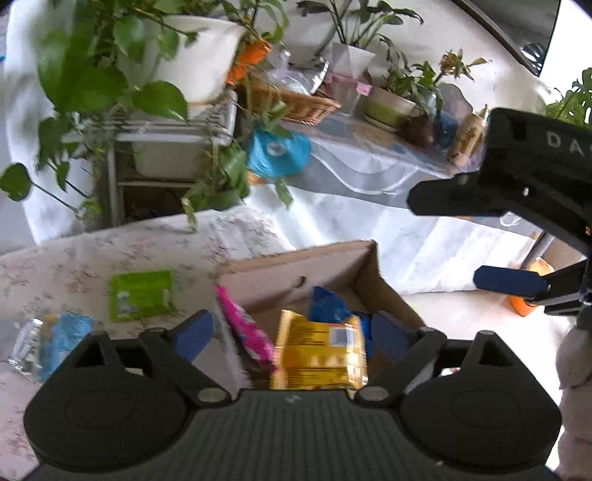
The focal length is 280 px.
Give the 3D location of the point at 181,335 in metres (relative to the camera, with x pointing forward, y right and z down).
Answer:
(0.098, -0.044, 0.035)

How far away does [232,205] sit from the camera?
40.6 centimetres

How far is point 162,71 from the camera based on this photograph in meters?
0.237

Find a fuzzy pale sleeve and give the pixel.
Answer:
[575,355]

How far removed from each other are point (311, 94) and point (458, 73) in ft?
1.473

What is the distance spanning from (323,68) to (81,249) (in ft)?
1.820

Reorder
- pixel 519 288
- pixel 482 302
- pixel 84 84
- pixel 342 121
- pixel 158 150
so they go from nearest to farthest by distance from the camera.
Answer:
pixel 519 288 → pixel 84 84 → pixel 158 150 → pixel 342 121 → pixel 482 302

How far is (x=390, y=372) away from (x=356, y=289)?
292 millimetres

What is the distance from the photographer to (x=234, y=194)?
1.291ft

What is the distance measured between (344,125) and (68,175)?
0.575 m

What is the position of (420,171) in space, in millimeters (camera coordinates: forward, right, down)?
(506, 261, -156)

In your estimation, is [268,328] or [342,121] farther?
[342,121]

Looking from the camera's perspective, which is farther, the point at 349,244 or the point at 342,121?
the point at 342,121

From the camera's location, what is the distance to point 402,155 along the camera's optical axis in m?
0.523

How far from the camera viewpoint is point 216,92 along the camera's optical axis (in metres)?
0.337

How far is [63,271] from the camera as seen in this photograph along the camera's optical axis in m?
0.271

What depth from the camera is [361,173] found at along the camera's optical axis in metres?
0.486

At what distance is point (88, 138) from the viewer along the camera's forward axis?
0.250m
